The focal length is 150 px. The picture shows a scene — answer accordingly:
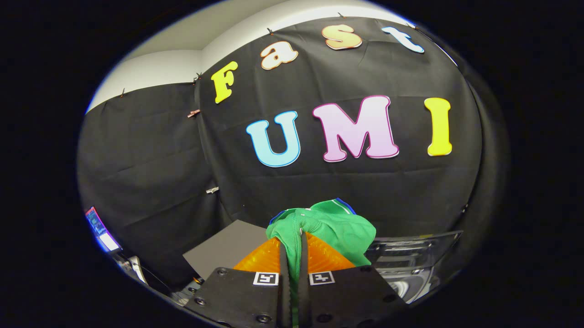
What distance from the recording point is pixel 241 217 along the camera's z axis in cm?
112.0

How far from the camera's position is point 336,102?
0.59 m

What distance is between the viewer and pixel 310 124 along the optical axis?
26.32 inches

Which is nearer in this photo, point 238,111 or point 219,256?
point 219,256

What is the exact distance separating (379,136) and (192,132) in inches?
49.33

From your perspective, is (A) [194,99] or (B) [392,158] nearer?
(B) [392,158]

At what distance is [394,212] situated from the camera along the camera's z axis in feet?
2.08

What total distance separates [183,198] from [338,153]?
1.12 m

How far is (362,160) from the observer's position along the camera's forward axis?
62.8 centimetres

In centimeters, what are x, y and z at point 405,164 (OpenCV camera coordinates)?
(50.6, -1.3, 54.3)

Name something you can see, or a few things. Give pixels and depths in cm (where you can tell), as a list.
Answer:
- green garment (333, 228)
- washing machine (410, 264)
- small lit screen (101, 230)
- grey flat panel (223, 250): 37.7 cm

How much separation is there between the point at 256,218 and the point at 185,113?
115.2 cm

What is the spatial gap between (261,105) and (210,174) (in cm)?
74.6

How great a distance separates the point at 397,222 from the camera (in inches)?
25.15

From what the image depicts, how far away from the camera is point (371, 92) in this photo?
505mm

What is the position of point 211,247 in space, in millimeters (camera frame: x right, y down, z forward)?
(-315, 344, 394)

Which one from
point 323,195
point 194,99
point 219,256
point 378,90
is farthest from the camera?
point 194,99

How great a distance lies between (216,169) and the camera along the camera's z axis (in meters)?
1.02
